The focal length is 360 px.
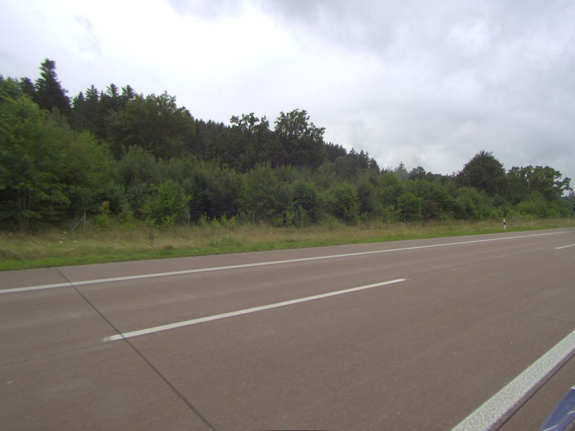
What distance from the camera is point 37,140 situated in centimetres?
2072

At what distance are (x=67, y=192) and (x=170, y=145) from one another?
39.1 meters

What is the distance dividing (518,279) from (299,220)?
92.8 feet

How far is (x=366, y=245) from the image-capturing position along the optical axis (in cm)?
1546

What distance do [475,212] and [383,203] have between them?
17194 mm

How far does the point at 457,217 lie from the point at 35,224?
51.3 m

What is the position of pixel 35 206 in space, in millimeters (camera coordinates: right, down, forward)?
(-13906, -469, 20025)

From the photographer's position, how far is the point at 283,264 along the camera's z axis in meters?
9.90

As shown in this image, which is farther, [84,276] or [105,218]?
[105,218]

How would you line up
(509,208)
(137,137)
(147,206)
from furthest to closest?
(509,208) → (137,137) → (147,206)

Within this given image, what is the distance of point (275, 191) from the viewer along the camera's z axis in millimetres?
34505

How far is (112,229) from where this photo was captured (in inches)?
944

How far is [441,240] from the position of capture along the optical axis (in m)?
18.7

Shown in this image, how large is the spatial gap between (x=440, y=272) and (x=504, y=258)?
4082 millimetres

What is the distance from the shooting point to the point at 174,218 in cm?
2979

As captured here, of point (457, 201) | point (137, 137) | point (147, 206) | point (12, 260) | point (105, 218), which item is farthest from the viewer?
point (137, 137)

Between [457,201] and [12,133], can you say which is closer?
[12,133]

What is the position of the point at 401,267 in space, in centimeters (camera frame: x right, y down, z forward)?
(308, 134, 952)

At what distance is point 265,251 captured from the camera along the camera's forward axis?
13184 mm

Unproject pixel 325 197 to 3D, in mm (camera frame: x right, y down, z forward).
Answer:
(3914, -1782, 36945)

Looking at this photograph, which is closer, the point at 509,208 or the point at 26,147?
the point at 26,147

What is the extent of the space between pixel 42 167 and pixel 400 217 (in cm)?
3602

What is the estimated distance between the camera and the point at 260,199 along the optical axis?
35.2m
